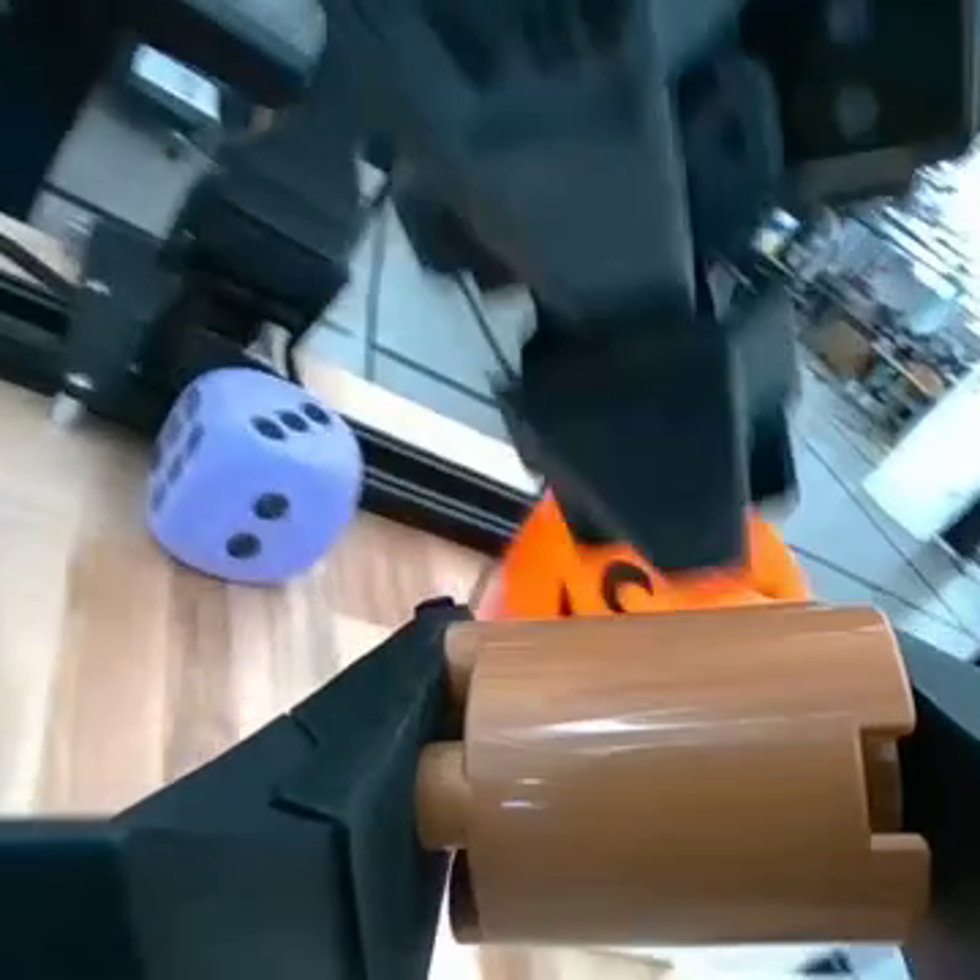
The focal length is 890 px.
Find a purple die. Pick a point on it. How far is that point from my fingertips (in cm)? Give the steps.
Where the fingertips would meet: pixel (652, 644), depth ≈ 10.9 cm
Purple die: pixel (254, 480), depth ≈ 41.0 cm
Ahead = object depth − fingertip depth = 41.0 − 10.9 = 30.1 cm
Right of the fingertips ≈ -15.4 cm
Down from the fingertips ≈ -2.4 cm
Total distance = √(ahead² + right² + down²) = √(30.1² + (-15.4)² + (-2.4)²) = 33.9 cm
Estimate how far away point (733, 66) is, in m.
0.166
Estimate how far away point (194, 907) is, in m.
0.043
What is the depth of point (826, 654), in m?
0.083
